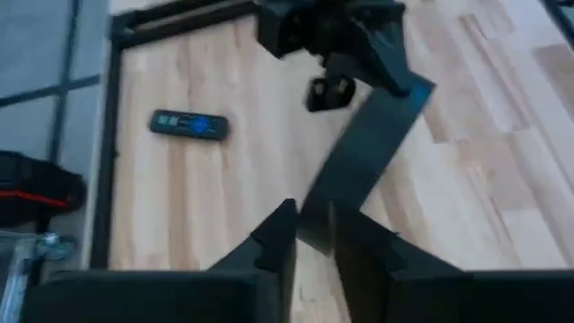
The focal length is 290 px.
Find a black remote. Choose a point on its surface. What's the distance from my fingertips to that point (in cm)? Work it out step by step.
Where the fingertips would meet: pixel (316, 215), depth ≈ 11.0 cm
Black remote: pixel (206, 126), depth ≈ 46.5 cm
Ahead = object depth - fingertip depth = 46.5 - 11.0 = 35.5 cm
Right of the fingertips ≈ -14.2 cm
Down from the fingertips ≈ -7.9 cm
Total distance = √(ahead² + right² + down²) = √(35.5² + (-14.2)² + (-7.9)²) = 39.0 cm
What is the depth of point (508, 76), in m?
0.431
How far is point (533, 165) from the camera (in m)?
0.378
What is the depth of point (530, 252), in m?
0.343
